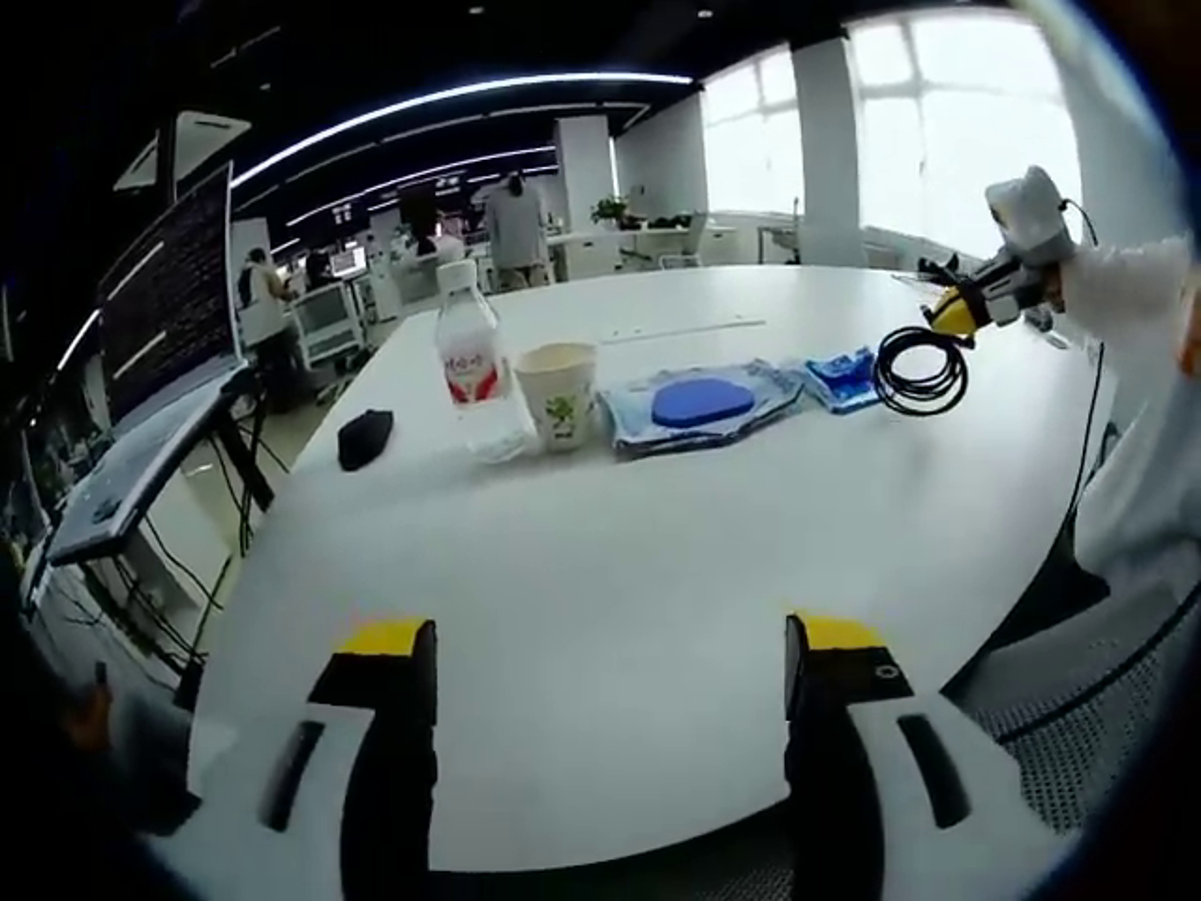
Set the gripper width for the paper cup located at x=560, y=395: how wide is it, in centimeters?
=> The width across the paper cup located at x=560, y=395 works out to 5.6 cm.
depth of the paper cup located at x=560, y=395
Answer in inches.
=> Along the camera's viewing axis, the paper cup located at x=560, y=395 is 12.5 in out.
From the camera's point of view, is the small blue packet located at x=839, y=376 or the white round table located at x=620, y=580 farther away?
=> Of the white round table located at x=620, y=580 and the small blue packet located at x=839, y=376, the one sitting further away is the small blue packet.
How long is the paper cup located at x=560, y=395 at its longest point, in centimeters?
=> The longest measurement of the paper cup located at x=560, y=395 is around 9.8 cm.
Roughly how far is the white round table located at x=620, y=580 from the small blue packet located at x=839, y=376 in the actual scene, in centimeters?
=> The distance of the white round table located at x=620, y=580 from the small blue packet located at x=839, y=376 is about 34.7 cm.
